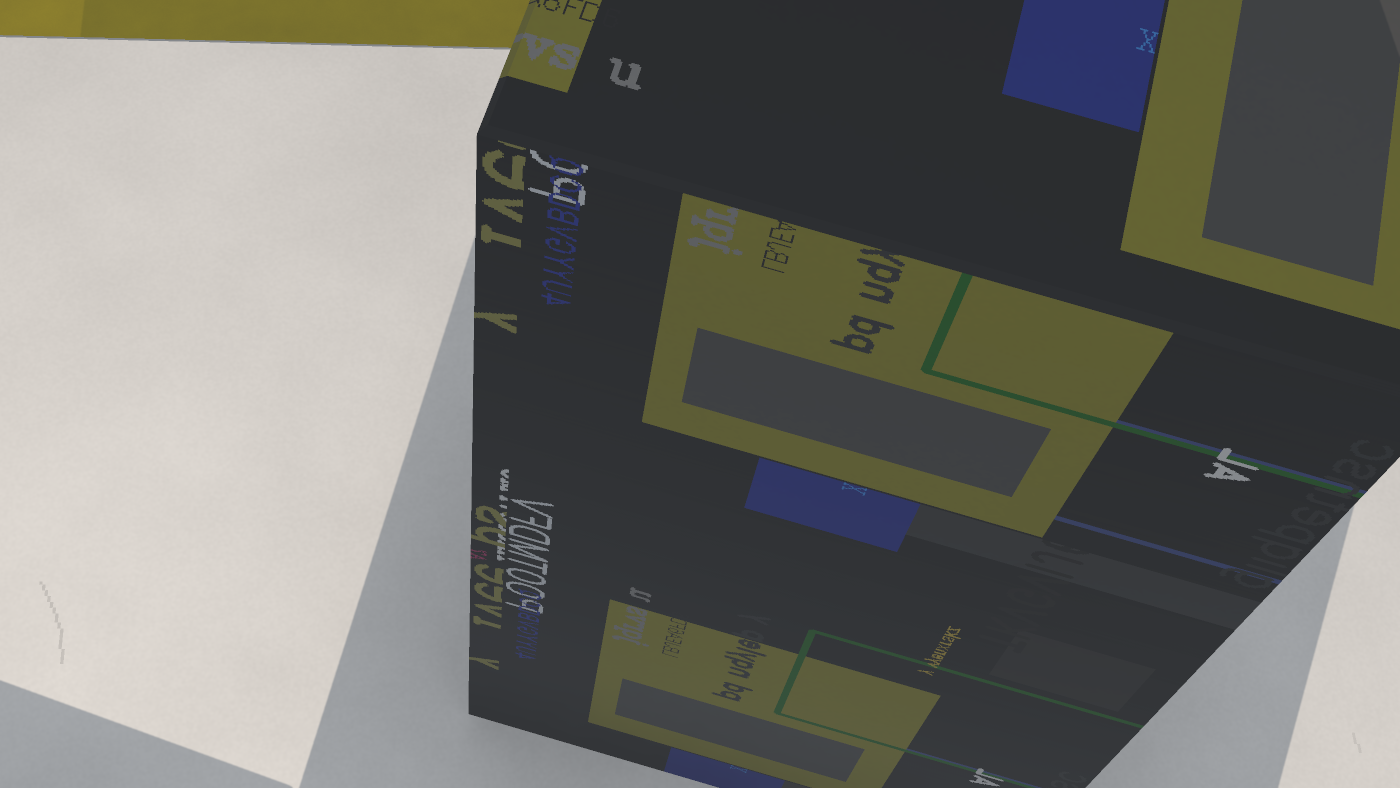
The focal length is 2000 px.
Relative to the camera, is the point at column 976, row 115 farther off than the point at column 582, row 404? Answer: No
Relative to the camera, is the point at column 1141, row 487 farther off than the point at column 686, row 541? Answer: No
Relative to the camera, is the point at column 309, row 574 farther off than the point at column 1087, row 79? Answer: Yes
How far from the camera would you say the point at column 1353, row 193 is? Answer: 19.0 centimetres
